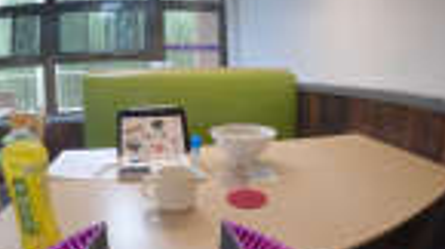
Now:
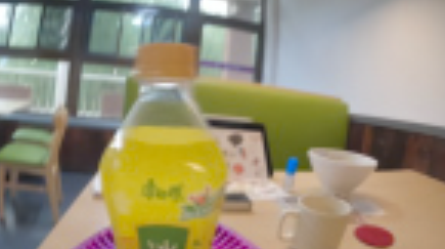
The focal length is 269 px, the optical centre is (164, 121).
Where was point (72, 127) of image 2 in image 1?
[52, 125]
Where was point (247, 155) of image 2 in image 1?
[167, 136]
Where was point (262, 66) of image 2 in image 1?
[226, 43]
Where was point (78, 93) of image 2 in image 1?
[55, 92]
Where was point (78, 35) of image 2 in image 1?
[48, 38]
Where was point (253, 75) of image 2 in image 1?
[218, 53]
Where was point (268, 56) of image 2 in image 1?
[230, 34]
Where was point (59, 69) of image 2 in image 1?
[37, 71]
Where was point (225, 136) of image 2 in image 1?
[148, 123]
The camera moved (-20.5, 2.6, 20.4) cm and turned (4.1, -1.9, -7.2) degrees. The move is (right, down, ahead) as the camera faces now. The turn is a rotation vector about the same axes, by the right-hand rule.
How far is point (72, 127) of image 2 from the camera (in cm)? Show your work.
In image 1: (52, 125)
Lens distortion: too large to triangulate
Estimated depth ≈ 264.9 cm
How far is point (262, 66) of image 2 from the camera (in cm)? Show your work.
In image 1: (226, 43)
Lens distortion: too large to triangulate
Estimated depth ≈ 321.0 cm
